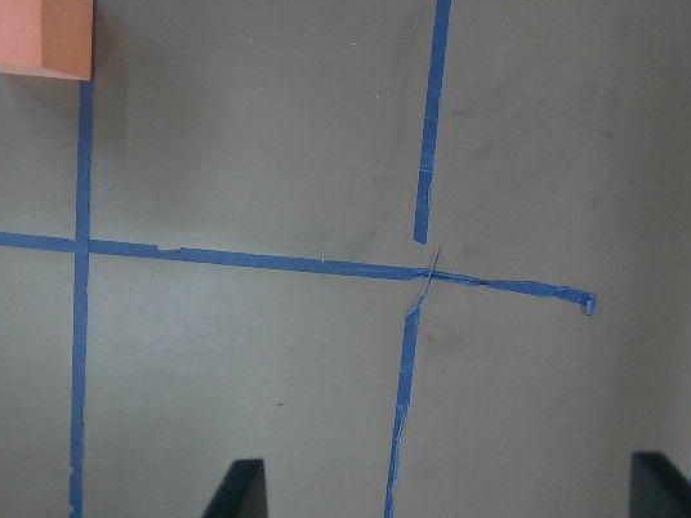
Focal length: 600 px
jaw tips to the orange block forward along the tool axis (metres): 0.21
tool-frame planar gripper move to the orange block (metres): left: 0.23, up: 0.18
